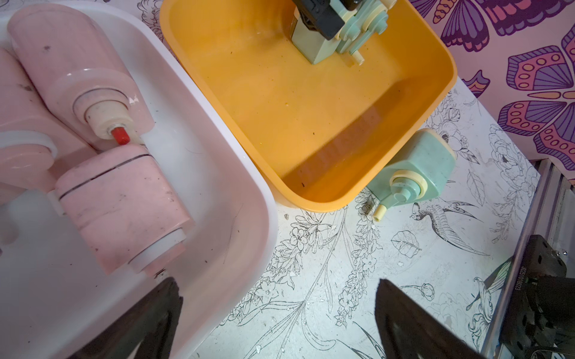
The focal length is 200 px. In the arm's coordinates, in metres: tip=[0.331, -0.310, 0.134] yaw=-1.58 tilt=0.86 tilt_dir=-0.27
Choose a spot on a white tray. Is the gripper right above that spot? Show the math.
White tray: at (60, 299)
Spot straight below the gripper: (257, 278)
Offset right in the picture ≈ -0.142 m
Offset up in the picture ≈ -0.017 m
Picture right, in the arm's axes = (cos(yaw), sin(yaw)) = (cos(-1.58), sin(-1.58)) = (-0.009, -1.000)
Picture up, in the arm's axes = (-sin(yaw), cos(yaw)) = (1.000, -0.009)
Move = offset right · picture right + offset up · picture up = -0.142 · (-0.009, -1.000) + (-0.017) · (1.000, -0.009) = (-0.016, 0.142) m
Target = tip + move = (0.331, -0.310) + (-0.016, 0.142) = (0.315, -0.168) m
Length of the move = √((-0.016)² + 0.142²) = 0.143 m
Lined up (within 0.02 m)? 0.143 ≥ 0.02, so no
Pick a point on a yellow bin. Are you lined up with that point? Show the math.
Yellow bin: at (322, 121)
Spot straight below the gripper: (257, 278)
Offset right in the picture ≈ 0.097 m
Offset up in the picture ≈ 0.177 m
Picture right, in the arm's axes = (cos(yaw), sin(yaw)) = (cos(-1.58), sin(-1.58)) = (-0.009, -1.000)
Picture up, in the arm's axes = (-sin(yaw), cos(yaw)) = (1.000, -0.009)
Move = offset right · picture right + offset up · picture up = 0.097 · (-0.009, -1.000) + 0.177 · (1.000, -0.009) = (0.176, -0.099) m
Target = tip + move = (0.331, -0.310) + (0.176, -0.099) = (0.507, -0.409) m
Length of the move = √(0.176² + (-0.099)²) = 0.202 m
Lined up (within 0.02 m)? 0.202 ≥ 0.02, so no
